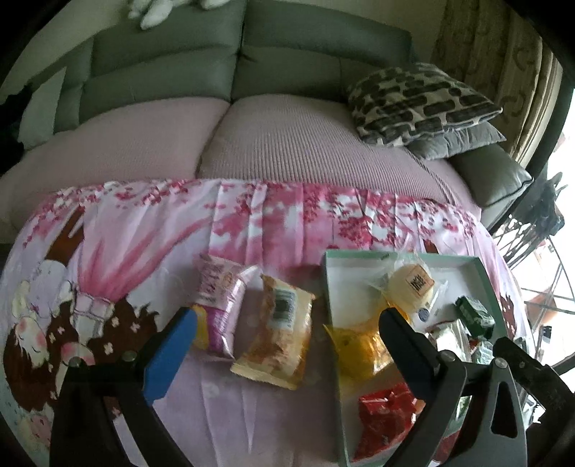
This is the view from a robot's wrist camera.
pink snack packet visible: yes
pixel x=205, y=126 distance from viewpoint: 52.8 centimetres
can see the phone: no
